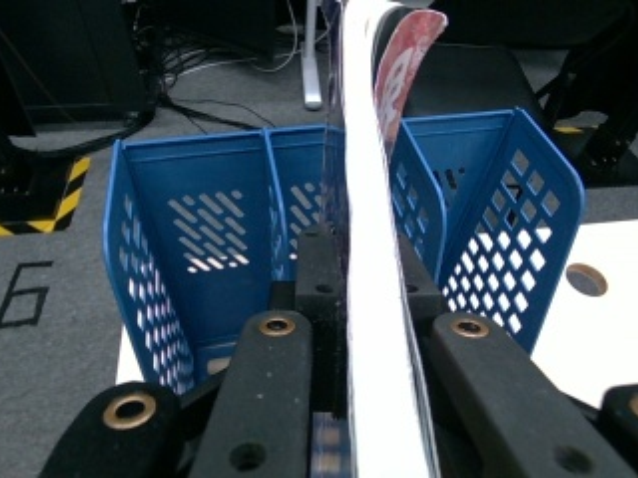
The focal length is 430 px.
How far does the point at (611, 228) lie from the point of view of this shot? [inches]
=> About 23.5 inches.
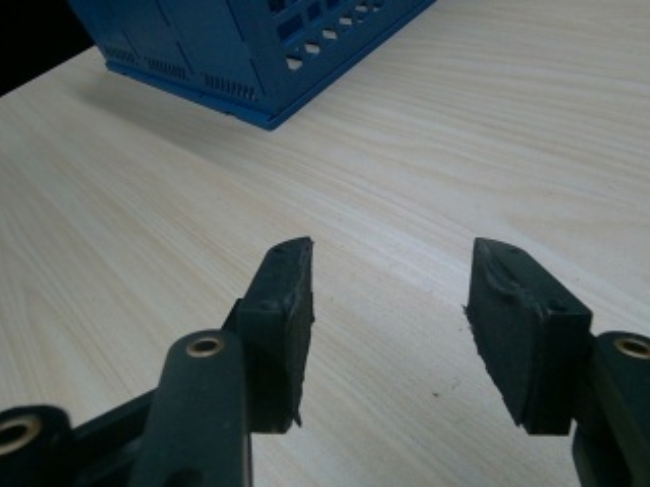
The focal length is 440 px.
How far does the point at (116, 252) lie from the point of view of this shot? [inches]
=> About 9.8 inches.
